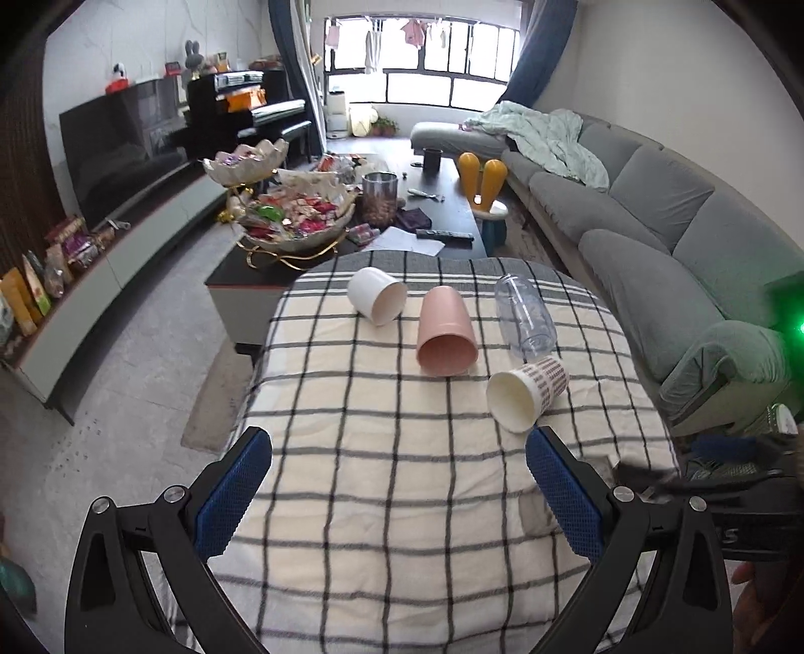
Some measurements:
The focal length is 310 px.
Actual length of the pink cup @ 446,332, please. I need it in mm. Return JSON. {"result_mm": 122}
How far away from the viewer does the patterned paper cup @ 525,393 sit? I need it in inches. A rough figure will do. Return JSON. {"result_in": 12}
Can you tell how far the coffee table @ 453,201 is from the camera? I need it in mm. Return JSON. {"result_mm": 1026}
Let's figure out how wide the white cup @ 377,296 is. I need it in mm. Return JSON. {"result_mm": 88}
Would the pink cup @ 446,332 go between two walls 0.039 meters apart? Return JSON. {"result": false}
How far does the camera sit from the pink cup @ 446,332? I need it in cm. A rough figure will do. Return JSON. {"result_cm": 34}
